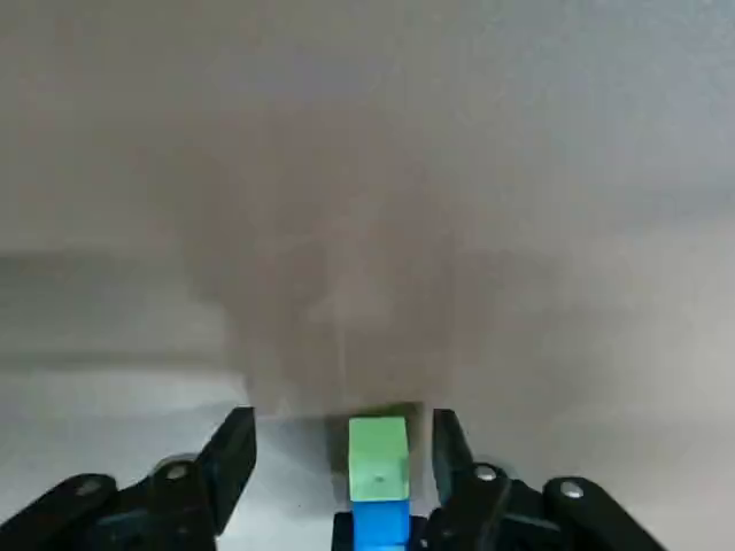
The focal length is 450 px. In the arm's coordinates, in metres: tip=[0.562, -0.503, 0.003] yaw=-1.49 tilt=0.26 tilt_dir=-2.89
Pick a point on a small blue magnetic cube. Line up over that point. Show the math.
Small blue magnetic cube: pixel (381, 521)
Spot straight below the gripper: (345, 426)
Gap right in the image: about 0.012 m
Gap up in the image: about -0.017 m
Image right, in the arm's axes = (cos(yaw), sin(yaw)) = (cos(-1.49), sin(-1.49)) = (0.081, -0.997)
Image up, in the arm's axes = (-sin(yaw), cos(yaw)) = (0.997, 0.081)
Move = gap right * image right + gap up * image up = 0.012 * (0.081, -0.997) + (-0.017) * (0.997, 0.081) = (-0.016, -0.013) m
Goal = tip + move = (0.562, -0.503) + (-0.016, -0.013) = (0.546, -0.516) m
Distance to move = sqrt((-0.016)^2 + (-0.013)^2) = 0.021 m
Already lined up (within 0.02 m)? 0.021 >= 0.02, so no
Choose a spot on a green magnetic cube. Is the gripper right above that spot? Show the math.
Green magnetic cube: pixel (379, 441)
Spot straight below the gripper: (345, 426)
Gap right in the image: about 0.011 m
Gap up in the image: about 0.003 m
Image right, in the arm's axes = (cos(yaw), sin(yaw)) = (cos(-1.49), sin(-1.49)) = (0.081, -0.997)
Image up, in the arm's axes = (-sin(yaw), cos(yaw)) = (0.997, 0.081)
Move = gap right * image right + gap up * image up = 0.011 * (0.081, -0.997) + 0.003 * (0.997, 0.081) = (0.004, -0.011) m
Goal = tip + move = (0.562, -0.503) + (0.004, -0.011) = (0.566, -0.514) m
Distance to move = sqrt(0.004^2 + (-0.011)^2) = 0.012 m
Lined up (within 0.02 m)? 0.012 < 0.02, so yes
